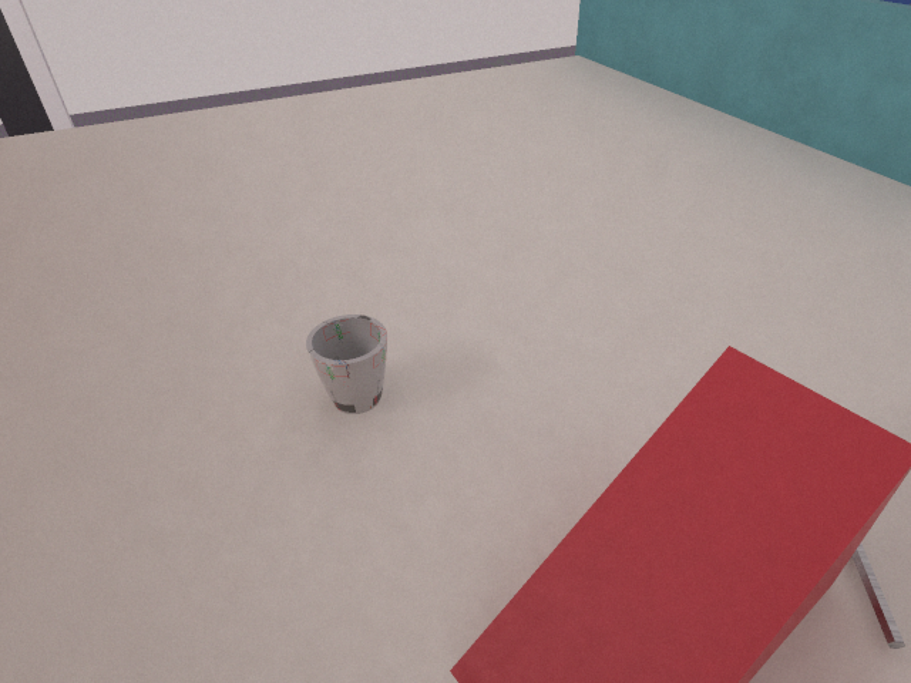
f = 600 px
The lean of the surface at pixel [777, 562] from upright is 60°.
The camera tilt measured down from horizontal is 38°.
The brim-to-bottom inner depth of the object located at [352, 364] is 0.05 m.
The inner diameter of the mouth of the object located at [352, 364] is 0.05 m.
